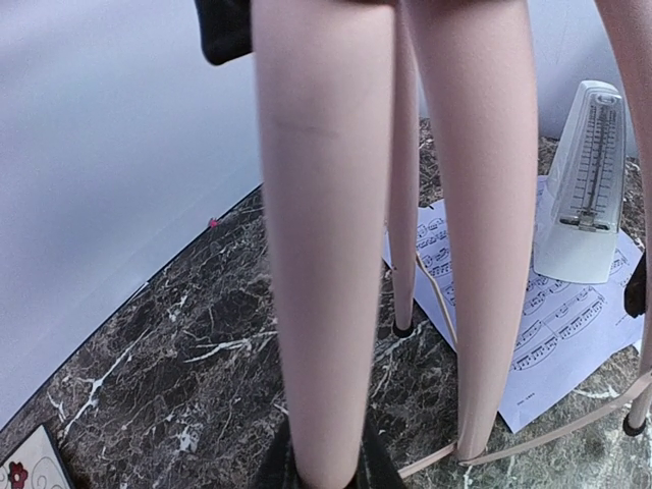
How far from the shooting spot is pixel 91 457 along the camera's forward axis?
27.2 cm

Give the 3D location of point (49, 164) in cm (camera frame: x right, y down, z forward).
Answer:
(-34.9, -10.6, 35.3)

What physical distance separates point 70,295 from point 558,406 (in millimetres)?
591

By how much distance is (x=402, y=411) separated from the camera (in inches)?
10.51

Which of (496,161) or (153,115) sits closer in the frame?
(496,161)

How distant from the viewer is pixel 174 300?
43.5 cm

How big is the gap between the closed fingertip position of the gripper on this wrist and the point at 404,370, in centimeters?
22.5

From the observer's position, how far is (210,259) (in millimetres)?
483

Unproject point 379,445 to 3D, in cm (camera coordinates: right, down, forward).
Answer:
(1.5, 4.7, 7.3)

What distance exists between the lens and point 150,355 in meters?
0.370

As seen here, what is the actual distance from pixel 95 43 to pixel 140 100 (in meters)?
0.114

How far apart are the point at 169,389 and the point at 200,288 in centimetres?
14.7

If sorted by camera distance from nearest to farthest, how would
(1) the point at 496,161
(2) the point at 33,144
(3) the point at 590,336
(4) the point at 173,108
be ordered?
1. (1) the point at 496,161
2. (3) the point at 590,336
3. (2) the point at 33,144
4. (4) the point at 173,108

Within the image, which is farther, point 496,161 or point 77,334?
point 77,334

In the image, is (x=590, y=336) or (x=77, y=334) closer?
(x=590, y=336)

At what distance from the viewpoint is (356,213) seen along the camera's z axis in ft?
0.132

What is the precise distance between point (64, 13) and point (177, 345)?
0.460 metres

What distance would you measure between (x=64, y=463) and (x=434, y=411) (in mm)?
396

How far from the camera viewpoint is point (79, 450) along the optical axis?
0.915 feet

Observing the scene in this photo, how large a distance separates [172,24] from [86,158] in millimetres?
247

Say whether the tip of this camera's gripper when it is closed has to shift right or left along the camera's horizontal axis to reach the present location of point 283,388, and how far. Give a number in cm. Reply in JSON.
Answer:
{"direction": "left", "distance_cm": 3.4}

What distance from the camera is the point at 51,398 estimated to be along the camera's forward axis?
0.338m

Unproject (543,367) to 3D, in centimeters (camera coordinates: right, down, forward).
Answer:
(20.1, 10.8, 25.3)

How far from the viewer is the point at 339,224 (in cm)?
4.0

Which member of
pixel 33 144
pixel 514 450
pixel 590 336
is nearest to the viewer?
pixel 514 450

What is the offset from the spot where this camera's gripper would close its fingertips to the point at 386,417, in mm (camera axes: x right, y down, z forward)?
(56, 90, 174)

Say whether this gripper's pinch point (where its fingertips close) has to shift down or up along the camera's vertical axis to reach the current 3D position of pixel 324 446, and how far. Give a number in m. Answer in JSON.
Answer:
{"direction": "up", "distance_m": 0.018}
